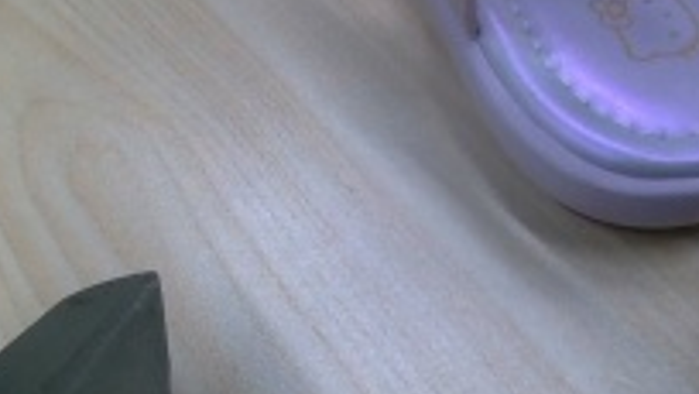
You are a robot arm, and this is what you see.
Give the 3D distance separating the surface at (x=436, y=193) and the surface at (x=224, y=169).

Straight line: 35 millimetres.

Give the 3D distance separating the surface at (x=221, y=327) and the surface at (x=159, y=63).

Straight line: 55 millimetres.

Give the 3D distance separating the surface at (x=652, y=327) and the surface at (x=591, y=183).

Straight line: 23 millimetres.

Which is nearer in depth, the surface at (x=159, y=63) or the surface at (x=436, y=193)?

Pretty sure it's the surface at (x=436, y=193).

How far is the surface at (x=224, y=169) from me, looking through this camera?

Roughly 125 millimetres.

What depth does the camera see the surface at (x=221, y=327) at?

The depth is 109 millimetres.

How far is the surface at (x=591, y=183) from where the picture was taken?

Looks like 102 millimetres.

